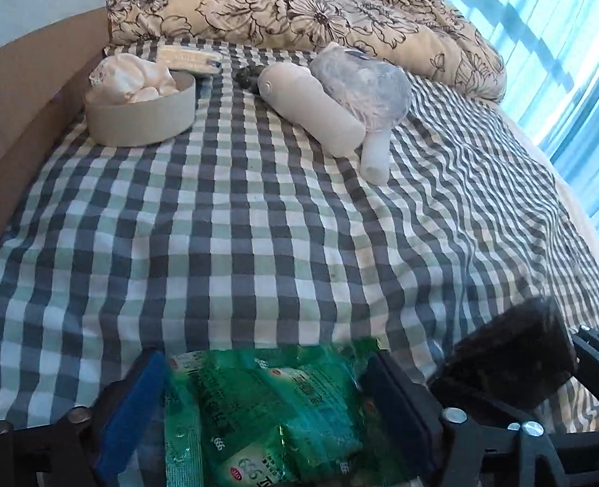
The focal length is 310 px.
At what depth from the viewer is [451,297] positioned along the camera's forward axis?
6.08 inches

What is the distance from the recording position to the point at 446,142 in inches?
10.90

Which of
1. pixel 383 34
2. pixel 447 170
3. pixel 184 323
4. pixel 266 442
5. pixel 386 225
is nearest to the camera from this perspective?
pixel 266 442

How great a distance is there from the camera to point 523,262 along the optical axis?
0.651 ft

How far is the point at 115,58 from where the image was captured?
0.16 metres

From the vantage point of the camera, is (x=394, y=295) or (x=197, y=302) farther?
(x=394, y=295)

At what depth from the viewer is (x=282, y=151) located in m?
0.20

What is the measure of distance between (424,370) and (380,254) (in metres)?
0.07

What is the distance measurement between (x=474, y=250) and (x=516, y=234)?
0.09m

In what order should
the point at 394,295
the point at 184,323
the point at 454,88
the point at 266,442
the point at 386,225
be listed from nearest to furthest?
the point at 266,442, the point at 184,323, the point at 394,295, the point at 386,225, the point at 454,88

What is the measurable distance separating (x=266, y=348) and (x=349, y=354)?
3.5 centimetres

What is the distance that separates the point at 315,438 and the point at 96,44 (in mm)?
294

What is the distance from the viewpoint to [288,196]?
0.582ft

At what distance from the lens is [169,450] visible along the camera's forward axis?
0.253 feet

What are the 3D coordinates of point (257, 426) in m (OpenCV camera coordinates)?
(-0.012, 0.056, 0.083)

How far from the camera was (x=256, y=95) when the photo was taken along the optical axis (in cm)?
25.4

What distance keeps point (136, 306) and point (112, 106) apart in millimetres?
129

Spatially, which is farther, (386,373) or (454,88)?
(454,88)

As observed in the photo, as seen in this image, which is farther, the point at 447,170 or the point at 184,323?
the point at 447,170

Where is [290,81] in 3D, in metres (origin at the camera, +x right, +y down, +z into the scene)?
(-0.004, -0.128, 0.219)

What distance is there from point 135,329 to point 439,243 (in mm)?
169

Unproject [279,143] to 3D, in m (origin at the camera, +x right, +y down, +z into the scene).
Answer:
(-0.013, -0.071, 0.210)

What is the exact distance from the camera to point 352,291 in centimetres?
14.6
